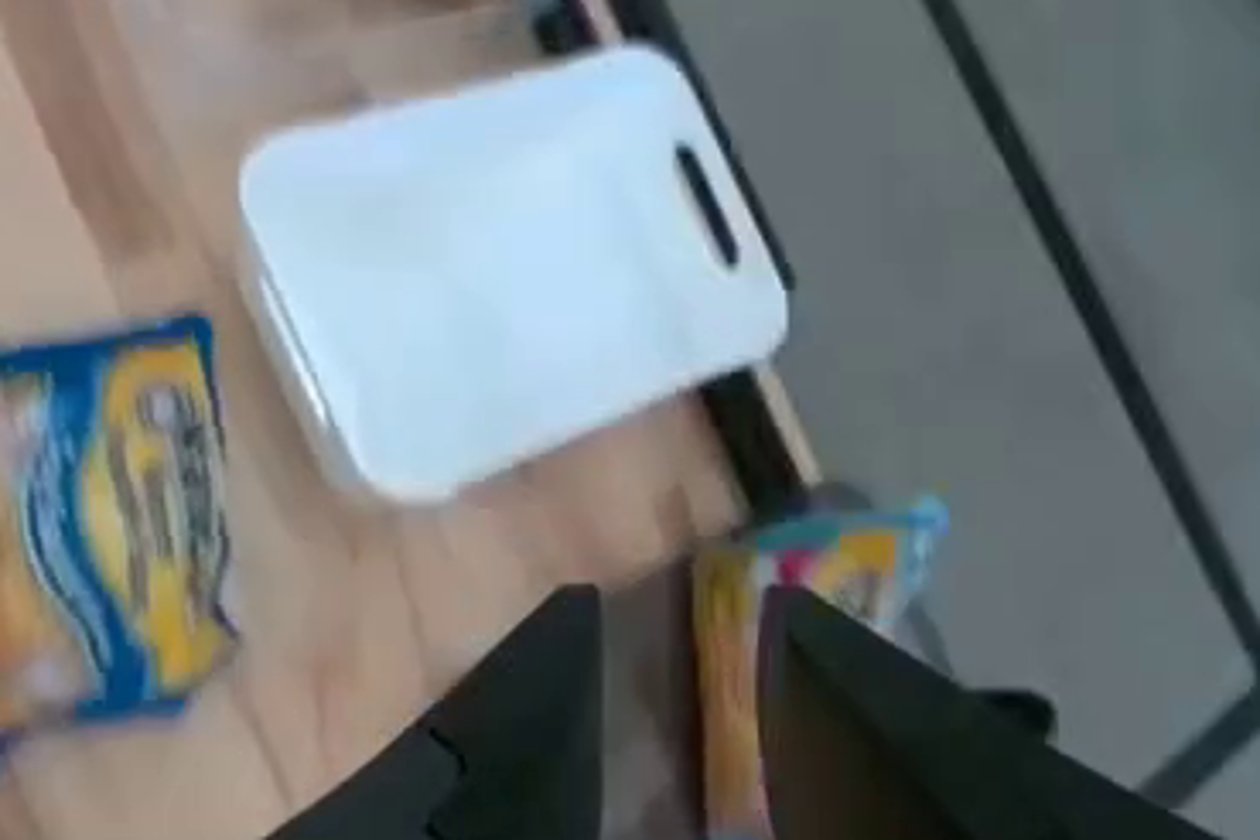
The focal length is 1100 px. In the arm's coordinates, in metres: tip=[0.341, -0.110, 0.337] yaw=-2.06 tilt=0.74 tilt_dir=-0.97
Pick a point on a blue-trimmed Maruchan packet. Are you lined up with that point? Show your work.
Blue-trimmed Maruchan packet: at (46, 445)
Where the gripper would land, going straight down: (256, 731)
Gap right in the image ≈ -0.082 m
Gap up in the image ≈ 0.092 m
Image right, in the arm's axes = (cos(yaw), sin(yaw)) = (cos(-2.06), sin(-2.06)) = (-0.470, -0.883)
Image up, in the arm's axes = (-sin(yaw), cos(yaw)) = (0.883, -0.470)
Move = gap right × image right + gap up × image up = -0.082 × (-0.470, -0.883) + 0.092 × (0.883, -0.470) = (0.120, 0.029) m
Target = tip + move = (0.341, -0.110) + (0.120, 0.029) = (0.461, -0.081) m
Distance to move = √(0.120² + 0.029²) = 0.123 m
Lined up (within 0.02 m)? 0.123 ≥ 0.02, so no
